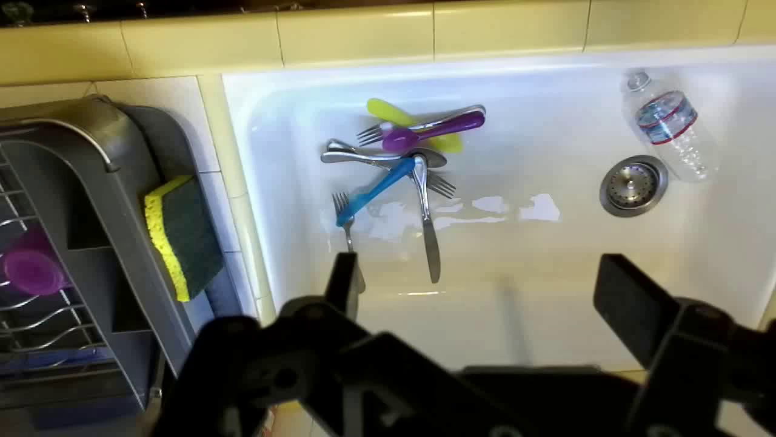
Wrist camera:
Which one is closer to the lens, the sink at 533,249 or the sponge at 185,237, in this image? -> sponge
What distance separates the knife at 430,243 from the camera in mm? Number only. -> 768
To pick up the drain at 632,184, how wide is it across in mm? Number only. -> 107
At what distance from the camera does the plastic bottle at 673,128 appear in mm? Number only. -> 640
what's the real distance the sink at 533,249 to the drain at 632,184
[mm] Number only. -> 187
